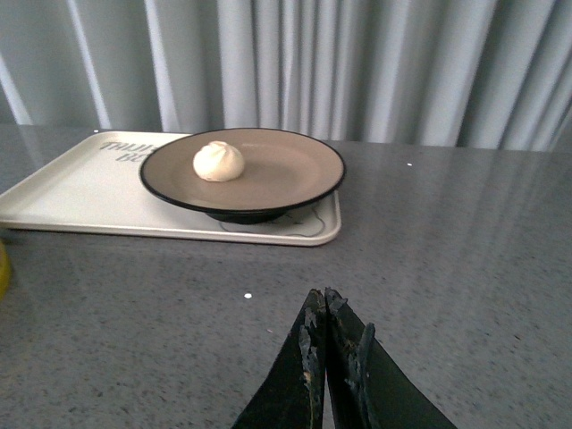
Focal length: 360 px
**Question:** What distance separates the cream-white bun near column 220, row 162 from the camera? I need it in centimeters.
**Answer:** 40.2 cm from the camera.

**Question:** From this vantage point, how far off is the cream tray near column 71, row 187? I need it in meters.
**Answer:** Close to 0.454 m.

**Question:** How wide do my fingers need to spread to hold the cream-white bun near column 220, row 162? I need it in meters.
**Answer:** roughly 0.059 m

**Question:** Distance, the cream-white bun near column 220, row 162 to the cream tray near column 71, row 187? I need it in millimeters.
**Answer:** I'd say 209 mm.

